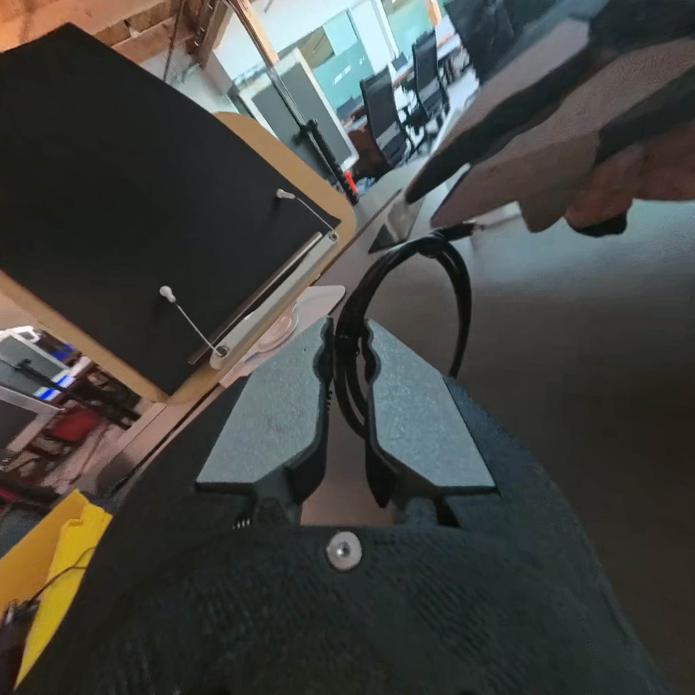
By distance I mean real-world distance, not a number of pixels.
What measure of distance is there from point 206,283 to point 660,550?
1.235ft

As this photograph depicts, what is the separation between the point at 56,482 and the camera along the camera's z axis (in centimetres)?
283.4

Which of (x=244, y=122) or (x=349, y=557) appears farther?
(x=244, y=122)

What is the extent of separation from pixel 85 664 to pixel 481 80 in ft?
7.47

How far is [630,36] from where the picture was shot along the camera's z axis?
12.3 cm

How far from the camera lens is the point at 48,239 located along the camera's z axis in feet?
0.94

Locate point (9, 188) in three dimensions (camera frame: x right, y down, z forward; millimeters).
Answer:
(-341, -160, 294)

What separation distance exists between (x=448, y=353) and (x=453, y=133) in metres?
0.16

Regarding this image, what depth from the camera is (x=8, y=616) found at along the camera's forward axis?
0.485ft

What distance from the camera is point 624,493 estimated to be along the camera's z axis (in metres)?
0.14

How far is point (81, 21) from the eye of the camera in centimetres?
347.4

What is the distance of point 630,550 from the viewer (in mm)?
125

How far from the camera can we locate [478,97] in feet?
0.46

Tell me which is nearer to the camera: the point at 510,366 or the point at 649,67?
the point at 649,67

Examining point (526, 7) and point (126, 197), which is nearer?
point (126, 197)

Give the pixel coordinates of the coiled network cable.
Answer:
(456, 285)

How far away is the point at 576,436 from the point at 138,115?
542 mm

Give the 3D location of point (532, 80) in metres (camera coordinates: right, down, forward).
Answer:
(0.082, -0.118, 0.129)
